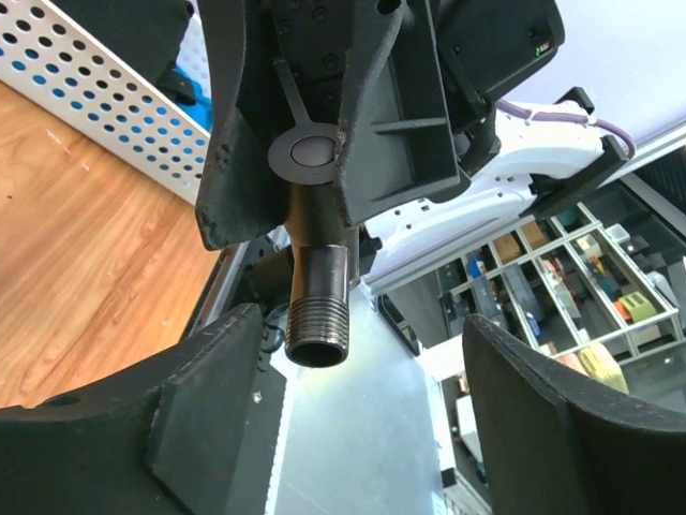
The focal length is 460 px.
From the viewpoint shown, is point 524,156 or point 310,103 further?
point 524,156

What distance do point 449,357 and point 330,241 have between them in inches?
35.53

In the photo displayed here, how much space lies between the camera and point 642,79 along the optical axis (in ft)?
2.259

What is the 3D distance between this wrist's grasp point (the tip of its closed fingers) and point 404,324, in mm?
812

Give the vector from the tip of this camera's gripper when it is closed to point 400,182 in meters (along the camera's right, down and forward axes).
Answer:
(0.013, -0.044, 0.001)

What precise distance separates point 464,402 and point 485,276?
6.113ft

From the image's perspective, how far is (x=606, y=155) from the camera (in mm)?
438

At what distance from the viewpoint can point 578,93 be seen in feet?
1.484

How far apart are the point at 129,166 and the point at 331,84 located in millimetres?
328

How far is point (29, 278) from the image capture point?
307 mm

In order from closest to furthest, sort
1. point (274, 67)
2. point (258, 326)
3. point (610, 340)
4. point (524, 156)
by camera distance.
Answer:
1. point (258, 326)
2. point (274, 67)
3. point (524, 156)
4. point (610, 340)

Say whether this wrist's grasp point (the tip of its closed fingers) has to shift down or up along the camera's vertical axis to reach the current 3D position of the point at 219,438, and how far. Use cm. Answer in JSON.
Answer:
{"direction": "down", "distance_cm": 2.2}

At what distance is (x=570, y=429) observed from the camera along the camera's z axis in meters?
0.068

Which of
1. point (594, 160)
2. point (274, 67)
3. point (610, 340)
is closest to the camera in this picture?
point (274, 67)

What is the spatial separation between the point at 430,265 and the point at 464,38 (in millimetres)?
643

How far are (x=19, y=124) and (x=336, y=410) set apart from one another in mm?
425

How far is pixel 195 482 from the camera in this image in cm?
9.3

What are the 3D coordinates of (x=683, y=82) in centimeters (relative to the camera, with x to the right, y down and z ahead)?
(52.6, -27.1, 68.7)

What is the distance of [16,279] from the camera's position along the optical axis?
299 millimetres

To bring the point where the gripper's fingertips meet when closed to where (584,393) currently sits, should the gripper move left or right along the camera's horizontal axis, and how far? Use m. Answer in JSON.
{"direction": "right", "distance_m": 0.037}

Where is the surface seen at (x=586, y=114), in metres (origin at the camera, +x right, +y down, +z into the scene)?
(0.242, -0.142, 0.447)

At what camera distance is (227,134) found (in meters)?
0.140

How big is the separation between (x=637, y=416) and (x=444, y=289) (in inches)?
230.39

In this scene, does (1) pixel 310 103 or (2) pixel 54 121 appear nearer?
(1) pixel 310 103

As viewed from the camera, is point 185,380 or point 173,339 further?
point 173,339

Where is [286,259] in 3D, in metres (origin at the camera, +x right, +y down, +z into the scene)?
(-0.059, 0.002, 0.494)

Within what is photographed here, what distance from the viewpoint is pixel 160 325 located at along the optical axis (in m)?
0.387
